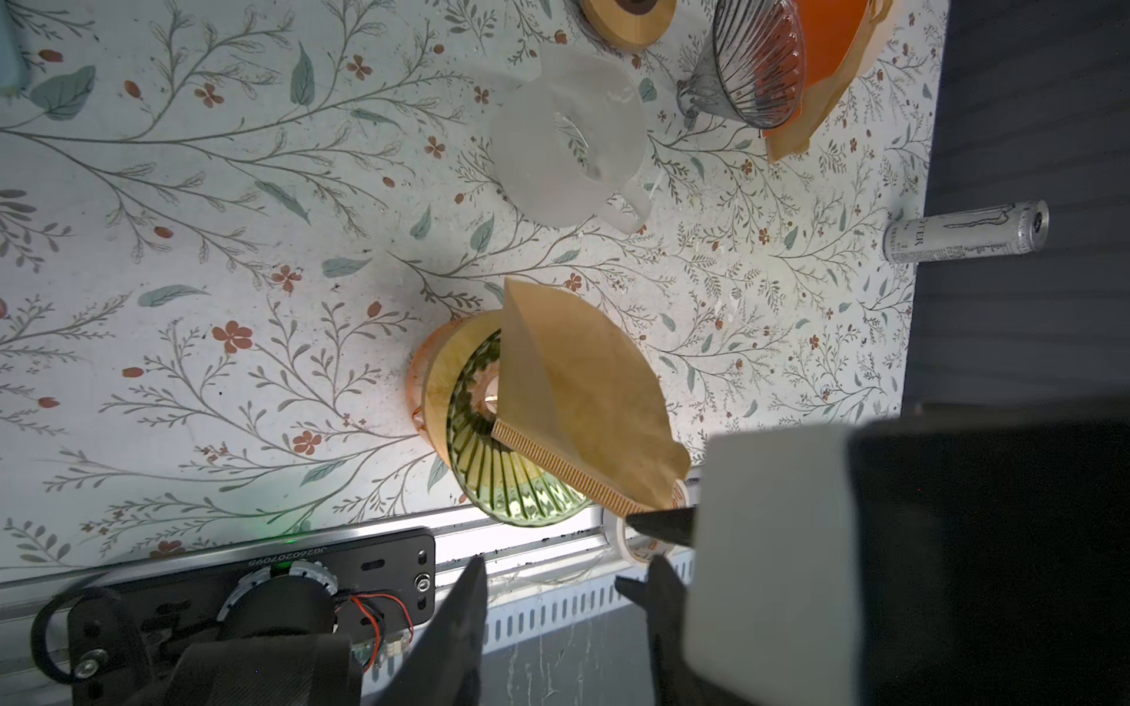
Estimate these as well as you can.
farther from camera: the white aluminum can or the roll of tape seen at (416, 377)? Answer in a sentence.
Seen from the camera, of the white aluminum can and the roll of tape seen at (416, 377) the further one is the white aluminum can.
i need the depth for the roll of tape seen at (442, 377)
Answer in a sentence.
The depth of the roll of tape seen at (442, 377) is 8.3 inches.
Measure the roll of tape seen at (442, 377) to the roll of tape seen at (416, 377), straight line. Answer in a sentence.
A straight line from the roll of tape seen at (442, 377) to the roll of tape seen at (416, 377) would be 3.7 inches long.
